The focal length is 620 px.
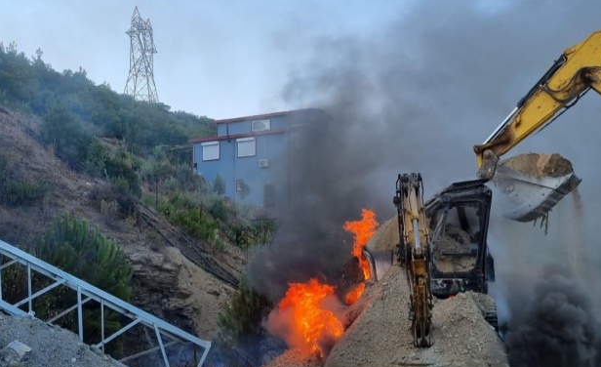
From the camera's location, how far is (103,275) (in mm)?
12062

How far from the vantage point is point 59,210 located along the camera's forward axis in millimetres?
16130

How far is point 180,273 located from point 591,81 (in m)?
11.2

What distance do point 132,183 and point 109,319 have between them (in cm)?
1092

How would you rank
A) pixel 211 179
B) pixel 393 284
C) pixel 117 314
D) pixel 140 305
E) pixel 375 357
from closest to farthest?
1. pixel 375 357
2. pixel 393 284
3. pixel 117 314
4. pixel 140 305
5. pixel 211 179

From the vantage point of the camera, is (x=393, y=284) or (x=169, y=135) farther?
(x=169, y=135)

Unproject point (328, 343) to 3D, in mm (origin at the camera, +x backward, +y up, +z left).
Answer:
(-9538, -2456, -428)

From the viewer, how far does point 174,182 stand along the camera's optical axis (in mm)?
26977

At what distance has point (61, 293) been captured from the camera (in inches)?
427

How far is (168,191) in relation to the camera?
25.3 m

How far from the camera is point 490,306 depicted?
28.7 ft

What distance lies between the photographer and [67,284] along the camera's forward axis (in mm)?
9847

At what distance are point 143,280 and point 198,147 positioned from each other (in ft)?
72.1

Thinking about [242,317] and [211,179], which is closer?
[242,317]

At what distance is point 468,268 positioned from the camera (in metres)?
9.49

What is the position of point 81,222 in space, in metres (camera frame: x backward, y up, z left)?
(-13.34, -0.83, 4.72)

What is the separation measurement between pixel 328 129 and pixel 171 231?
594cm

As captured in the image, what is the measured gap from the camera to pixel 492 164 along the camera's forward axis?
457 inches

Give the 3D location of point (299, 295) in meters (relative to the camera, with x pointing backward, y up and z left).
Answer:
(-12.28, -2.21, 0.03)

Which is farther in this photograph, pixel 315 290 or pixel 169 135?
pixel 169 135

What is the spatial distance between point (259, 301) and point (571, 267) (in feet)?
33.2

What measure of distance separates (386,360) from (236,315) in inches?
248

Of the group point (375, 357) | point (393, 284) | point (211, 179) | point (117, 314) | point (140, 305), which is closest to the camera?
point (375, 357)
